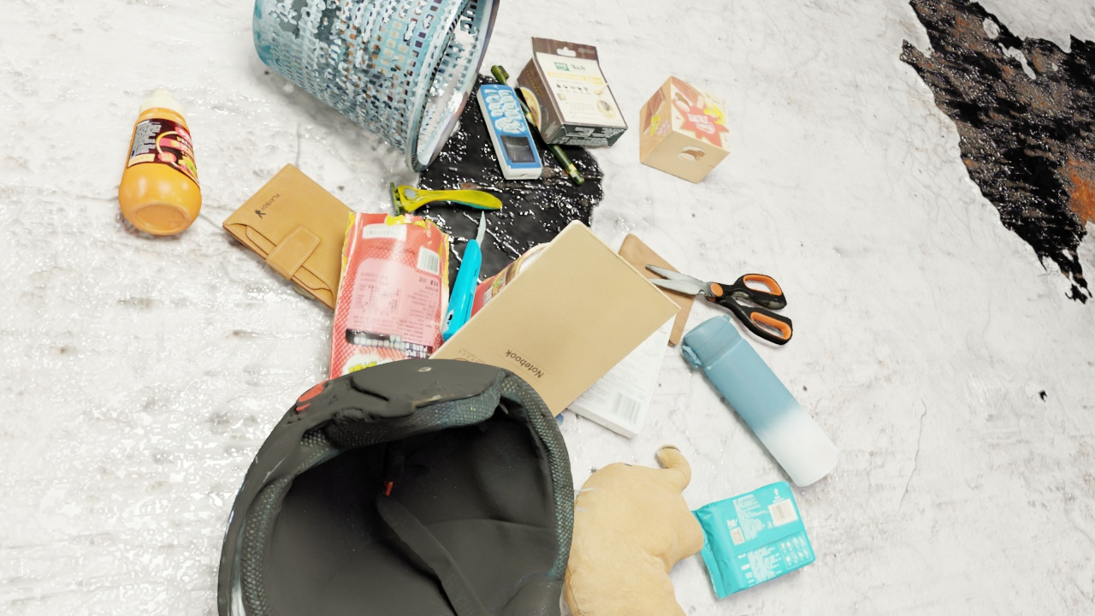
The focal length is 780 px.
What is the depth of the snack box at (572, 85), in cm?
98.3
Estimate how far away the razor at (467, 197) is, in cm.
85.7
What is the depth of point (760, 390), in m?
0.879
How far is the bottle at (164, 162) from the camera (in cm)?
71.4
